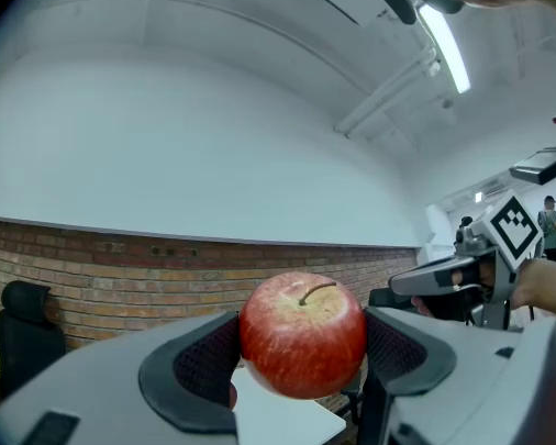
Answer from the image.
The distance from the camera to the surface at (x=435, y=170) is 2.1 m.
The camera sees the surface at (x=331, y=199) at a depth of 1.3 m.
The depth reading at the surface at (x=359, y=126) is 1.7 m.
